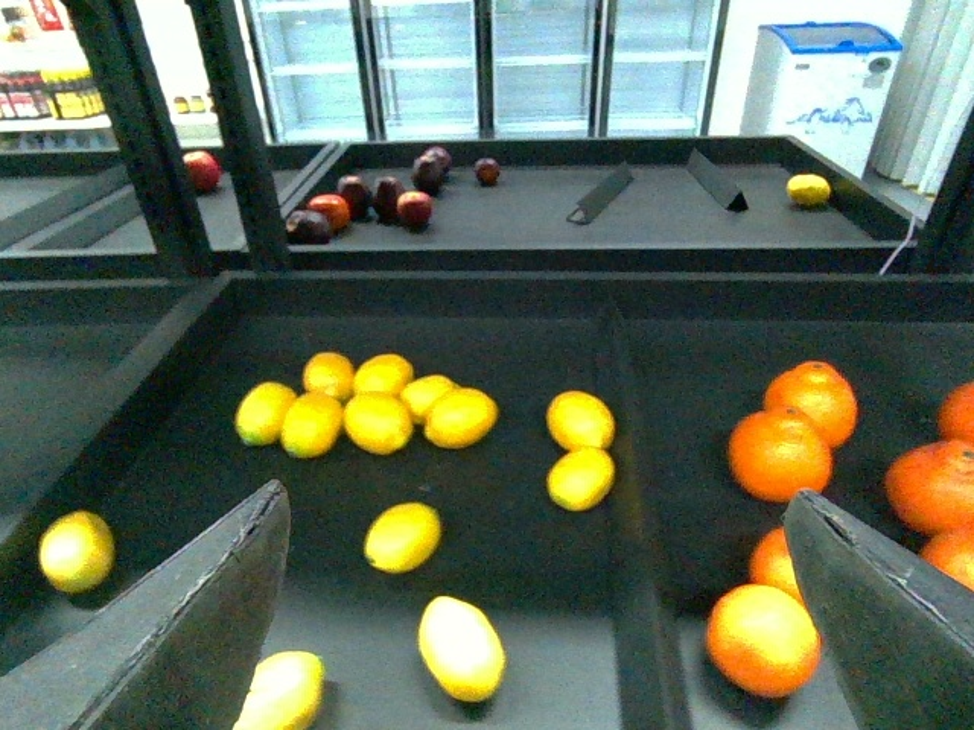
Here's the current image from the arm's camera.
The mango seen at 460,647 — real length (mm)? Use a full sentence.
The overall length of the mango seen at 460,647 works out to 84 mm.
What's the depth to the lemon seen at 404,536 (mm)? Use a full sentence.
The lemon seen at 404,536 sits 562 mm from the camera.
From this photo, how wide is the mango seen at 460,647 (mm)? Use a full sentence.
The mango seen at 460,647 is approximately 58 mm in width.
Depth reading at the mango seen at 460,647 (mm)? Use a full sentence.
The depth of the mango seen at 460,647 is 454 mm.
